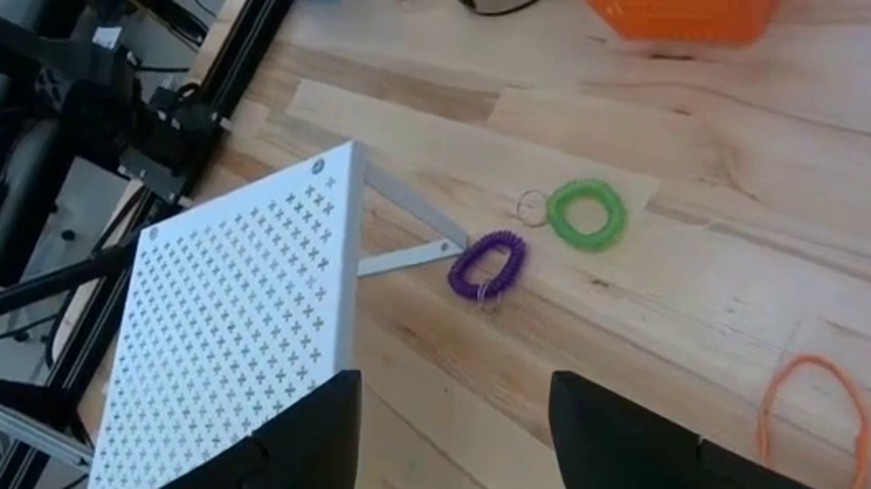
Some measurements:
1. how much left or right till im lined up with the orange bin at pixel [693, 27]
Looks like 16.3 cm right.
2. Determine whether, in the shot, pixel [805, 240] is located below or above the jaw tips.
Pixel [805, 240] appears above the jaw tips in the shot.
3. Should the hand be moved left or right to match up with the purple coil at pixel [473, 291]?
Right, no doubt.
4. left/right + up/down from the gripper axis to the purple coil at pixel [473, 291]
Move the gripper 3.8 cm right and 7.3 cm down.
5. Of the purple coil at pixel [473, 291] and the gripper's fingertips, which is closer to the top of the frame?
The purple coil at pixel [473, 291] is nearer the top of the frame than the gripper's fingertips.
